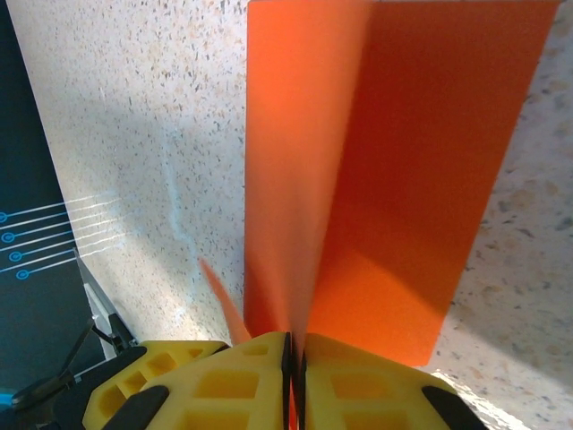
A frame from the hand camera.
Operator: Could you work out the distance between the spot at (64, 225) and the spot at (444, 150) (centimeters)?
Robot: 69.4cm
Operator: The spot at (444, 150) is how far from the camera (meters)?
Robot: 0.079m
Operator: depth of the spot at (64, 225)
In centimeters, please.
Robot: 62.1cm
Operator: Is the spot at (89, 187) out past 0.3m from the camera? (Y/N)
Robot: Y
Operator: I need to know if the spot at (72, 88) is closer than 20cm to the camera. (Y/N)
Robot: N
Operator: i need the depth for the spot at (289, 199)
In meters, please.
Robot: 0.124m
